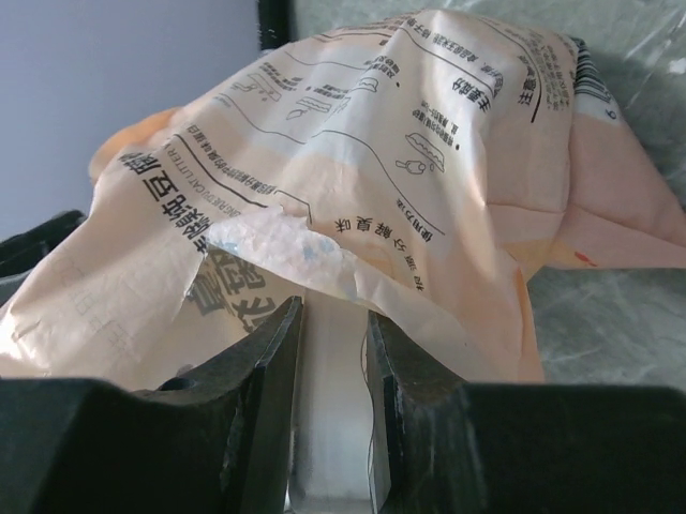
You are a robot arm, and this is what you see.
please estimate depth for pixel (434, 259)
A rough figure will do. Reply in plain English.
Relative to the camera, pixel (434, 259) sits at a depth of 13 cm.
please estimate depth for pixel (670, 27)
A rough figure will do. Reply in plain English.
Relative to the camera, pixel (670, 27) sits at a depth of 16 cm.
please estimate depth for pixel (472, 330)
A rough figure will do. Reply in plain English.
Relative to the camera, pixel (472, 330) sits at a depth of 13 cm.
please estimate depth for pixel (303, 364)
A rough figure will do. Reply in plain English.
Relative to the camera, pixel (303, 364) sits at a depth of 13 cm.
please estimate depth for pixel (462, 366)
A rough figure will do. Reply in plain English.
Relative to the camera, pixel (462, 366) sits at a depth of 12 cm.
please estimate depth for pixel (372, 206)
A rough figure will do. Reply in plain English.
Relative to the camera, pixel (372, 206) sits at a depth of 14 cm.
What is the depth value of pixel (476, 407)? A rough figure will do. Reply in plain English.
The camera's distance to pixel (476, 407) comes out to 3 cm.
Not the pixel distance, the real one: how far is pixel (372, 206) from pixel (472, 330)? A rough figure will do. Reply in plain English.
Measured point to point, pixel (372, 206) and pixel (472, 330) are 5 cm apart.
